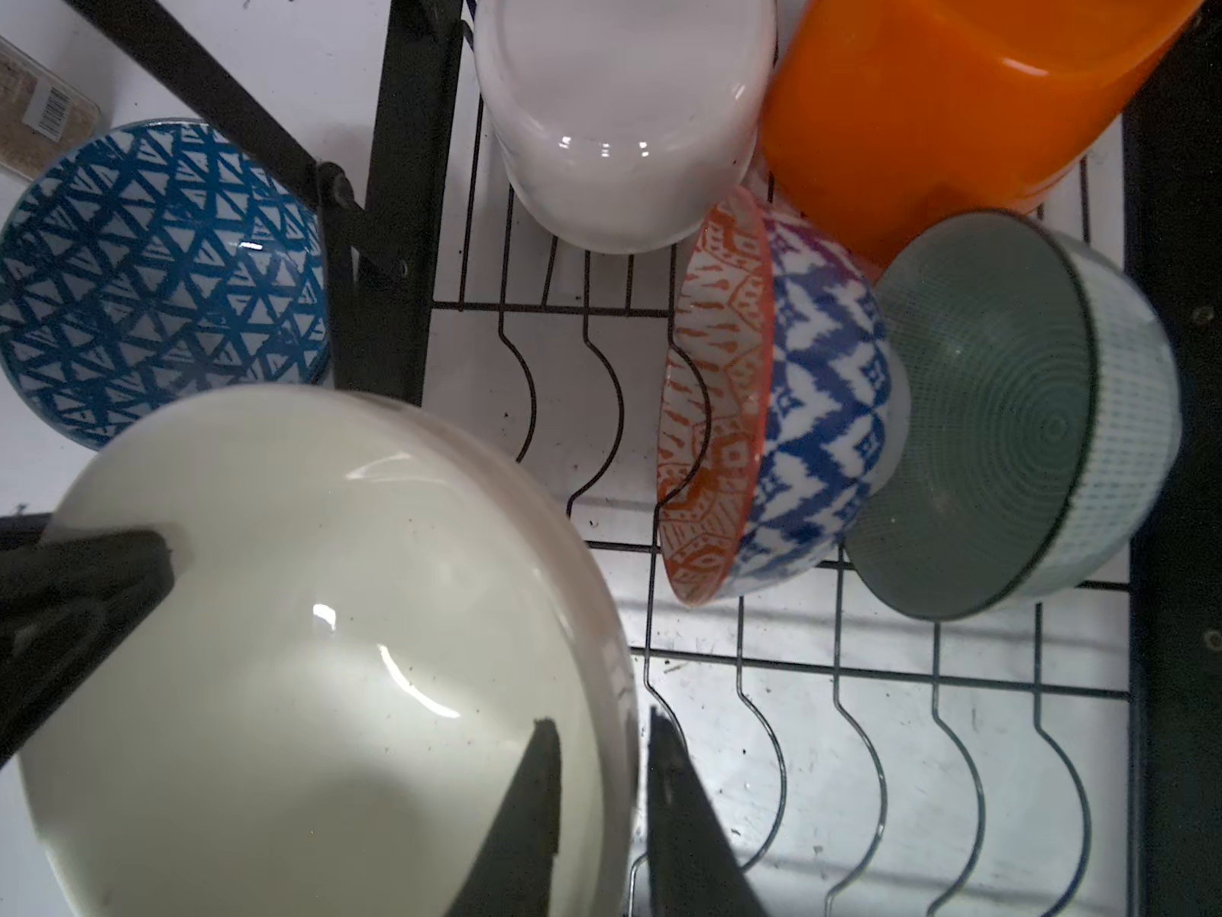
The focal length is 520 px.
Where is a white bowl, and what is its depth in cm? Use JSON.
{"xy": [622, 87], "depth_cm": 16.7}
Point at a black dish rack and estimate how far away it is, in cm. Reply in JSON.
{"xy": [1218, 785], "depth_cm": 14.7}
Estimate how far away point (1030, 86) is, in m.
0.139
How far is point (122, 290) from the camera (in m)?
0.210
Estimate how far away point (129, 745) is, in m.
0.108
